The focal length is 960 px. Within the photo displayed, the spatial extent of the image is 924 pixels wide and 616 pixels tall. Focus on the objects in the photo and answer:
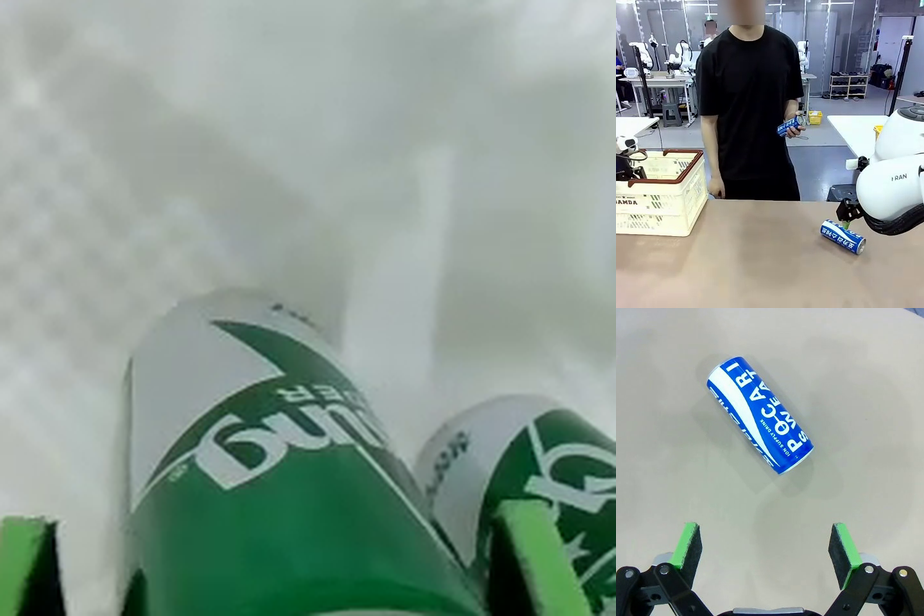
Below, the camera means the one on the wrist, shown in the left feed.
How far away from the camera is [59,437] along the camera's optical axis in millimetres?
223

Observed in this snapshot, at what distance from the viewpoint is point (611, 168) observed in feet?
0.753

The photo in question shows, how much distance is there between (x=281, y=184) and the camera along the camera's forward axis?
0.216m

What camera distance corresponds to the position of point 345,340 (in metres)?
0.229

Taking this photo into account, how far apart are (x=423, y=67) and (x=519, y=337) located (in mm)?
72

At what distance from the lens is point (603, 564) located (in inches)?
6.65

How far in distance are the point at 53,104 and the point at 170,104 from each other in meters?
0.026

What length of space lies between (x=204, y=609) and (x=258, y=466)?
0.102ft

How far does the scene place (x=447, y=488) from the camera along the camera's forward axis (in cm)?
22.4

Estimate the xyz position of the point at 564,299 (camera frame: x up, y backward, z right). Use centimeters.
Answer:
(0.2, -23.7, 6.5)

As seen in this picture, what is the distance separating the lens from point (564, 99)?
0.222 m

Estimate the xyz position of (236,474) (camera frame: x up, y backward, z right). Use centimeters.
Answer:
(-2.4, -13.6, -1.0)

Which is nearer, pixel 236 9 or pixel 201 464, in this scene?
pixel 201 464

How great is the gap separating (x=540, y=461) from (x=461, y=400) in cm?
3.7

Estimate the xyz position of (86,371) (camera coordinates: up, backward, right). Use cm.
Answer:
(-1.5, -22.0, -5.2)

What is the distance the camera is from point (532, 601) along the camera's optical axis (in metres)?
0.118

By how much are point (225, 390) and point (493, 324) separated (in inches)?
3.72

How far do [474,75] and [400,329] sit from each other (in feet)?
0.207

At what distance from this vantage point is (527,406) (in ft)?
0.767

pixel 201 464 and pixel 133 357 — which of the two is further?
pixel 133 357
